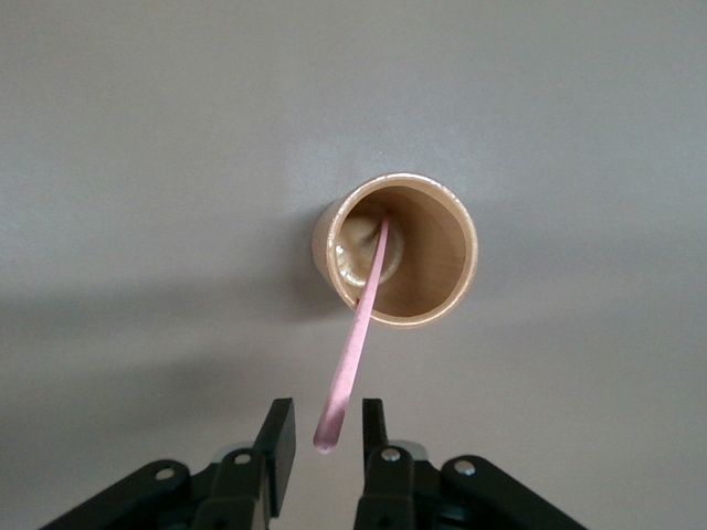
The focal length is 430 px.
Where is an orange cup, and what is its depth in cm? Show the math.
Location: (436, 299)
Endpoints: (337, 293), (464, 208)
Span in pixels = √((464 - 337)² + (293 - 208)²) = 153 px
Actual span ≈ 7.8 cm
Distance = focal length · actual span / span in pixels = 430 · 7.8 / 153 = 21.9 cm
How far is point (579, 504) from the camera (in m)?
0.382
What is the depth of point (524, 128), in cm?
34.5
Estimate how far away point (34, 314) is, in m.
0.305
